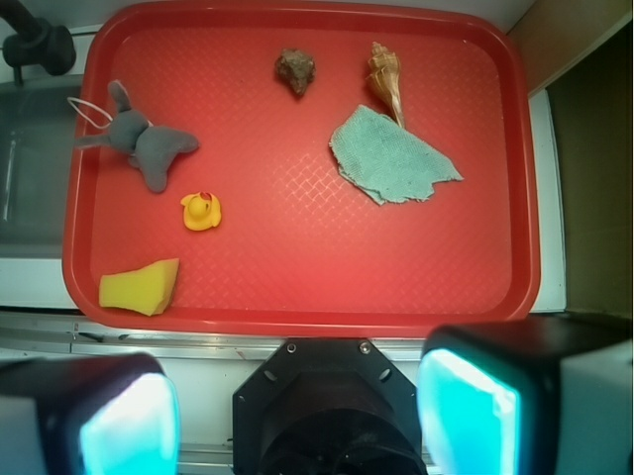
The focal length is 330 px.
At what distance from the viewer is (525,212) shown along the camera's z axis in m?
0.277

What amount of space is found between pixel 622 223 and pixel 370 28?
273mm

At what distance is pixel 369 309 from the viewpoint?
10.92 inches

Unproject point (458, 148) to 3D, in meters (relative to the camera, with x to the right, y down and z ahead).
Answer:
(0.143, -0.085, 0.291)

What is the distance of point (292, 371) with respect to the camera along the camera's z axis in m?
0.256

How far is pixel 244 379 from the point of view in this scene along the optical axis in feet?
0.897

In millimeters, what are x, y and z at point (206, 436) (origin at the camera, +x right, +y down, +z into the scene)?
(-80, 166, 269)

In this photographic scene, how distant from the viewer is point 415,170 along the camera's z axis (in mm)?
284

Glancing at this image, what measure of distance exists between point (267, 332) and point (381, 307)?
98mm

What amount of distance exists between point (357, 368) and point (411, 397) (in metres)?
0.048

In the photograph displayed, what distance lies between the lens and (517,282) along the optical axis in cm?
27.8

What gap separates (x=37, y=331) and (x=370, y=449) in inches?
11.62

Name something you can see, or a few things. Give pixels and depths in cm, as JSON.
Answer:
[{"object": "yellow rubber duck", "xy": [200, 211], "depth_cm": 26.2}, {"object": "seashell", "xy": [385, 82], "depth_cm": 27.8}, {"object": "gray animal", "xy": [143, 143], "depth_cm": 25.5}, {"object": "teal cloth", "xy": [387, 155], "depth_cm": 28.3}, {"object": "brownish rock", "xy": [296, 70], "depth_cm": 26.9}, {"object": "yellow sponge", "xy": [139, 287], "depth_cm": 25.0}]

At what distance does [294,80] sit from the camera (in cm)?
27.7

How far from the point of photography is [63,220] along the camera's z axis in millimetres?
288
